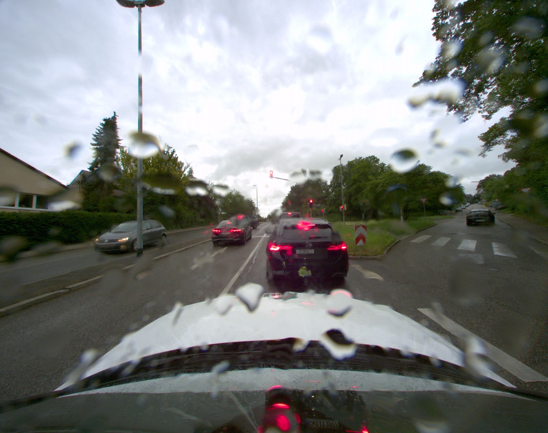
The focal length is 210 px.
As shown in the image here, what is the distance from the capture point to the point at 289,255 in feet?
14.0

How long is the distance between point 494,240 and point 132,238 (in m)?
18.0

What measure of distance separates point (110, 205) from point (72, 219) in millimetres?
10039

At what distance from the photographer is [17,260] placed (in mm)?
9433

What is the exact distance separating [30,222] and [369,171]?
44.8 m

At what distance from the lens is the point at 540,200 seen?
51.9 ft

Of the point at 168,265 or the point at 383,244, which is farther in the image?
the point at 383,244

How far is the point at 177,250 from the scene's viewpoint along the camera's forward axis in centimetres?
945

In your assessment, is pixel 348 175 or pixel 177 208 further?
pixel 348 175

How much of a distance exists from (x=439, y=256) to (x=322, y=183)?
53.9 m

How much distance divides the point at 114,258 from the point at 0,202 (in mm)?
18915

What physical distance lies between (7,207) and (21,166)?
368cm

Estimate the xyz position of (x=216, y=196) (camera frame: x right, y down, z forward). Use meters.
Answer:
(-21.02, -6.17, 69.82)

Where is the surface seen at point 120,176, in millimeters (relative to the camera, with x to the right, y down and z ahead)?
(-18459, -4551, 24027)

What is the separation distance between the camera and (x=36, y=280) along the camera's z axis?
5.15m

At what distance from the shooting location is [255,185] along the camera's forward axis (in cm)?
5620

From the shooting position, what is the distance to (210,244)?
12.1 meters

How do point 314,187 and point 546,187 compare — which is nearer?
point 546,187

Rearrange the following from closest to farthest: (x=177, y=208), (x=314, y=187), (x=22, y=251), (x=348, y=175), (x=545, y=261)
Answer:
(x=545, y=261) → (x=22, y=251) → (x=177, y=208) → (x=348, y=175) → (x=314, y=187)

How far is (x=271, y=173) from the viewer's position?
63.6 feet

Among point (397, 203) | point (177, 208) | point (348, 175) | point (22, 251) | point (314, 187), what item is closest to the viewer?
point (22, 251)

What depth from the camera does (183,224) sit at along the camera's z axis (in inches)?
1238

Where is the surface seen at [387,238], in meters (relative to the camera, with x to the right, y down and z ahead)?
(5.31, 1.13, 9.94)
